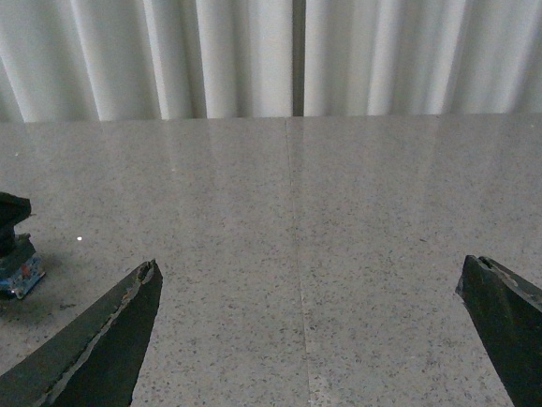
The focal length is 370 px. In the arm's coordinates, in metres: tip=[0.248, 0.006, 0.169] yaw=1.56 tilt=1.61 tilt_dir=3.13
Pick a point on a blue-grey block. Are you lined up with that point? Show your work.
Blue-grey block: at (7, 271)
Where the gripper would land if lowered straight down: below the image
Gap right in the image ≈ -0.209 m
Gap up in the image ≈ 0.136 m
Image right, in the arm's axes = (cos(yaw), sin(yaw)) = (cos(1.56), sin(1.56)) = (0.011, 1.000)
Image up, in the arm's axes = (-sin(yaw), cos(yaw)) = (-1.000, 0.011)
Move = gap right × image right + gap up × image up = -0.209 × (0.011, 1.000) + 0.136 × (-1.000, 0.011) = (-0.138, -0.208) m
New position = tip + move = (0.248, 0.006) + (-0.138, -0.208) = (0.110, -0.202) m
Distance to move = √((-0.138)² + (-0.208)²) = 0.250 m
Lined up (within 0.02 m)? 0.250 ≥ 0.02, so no
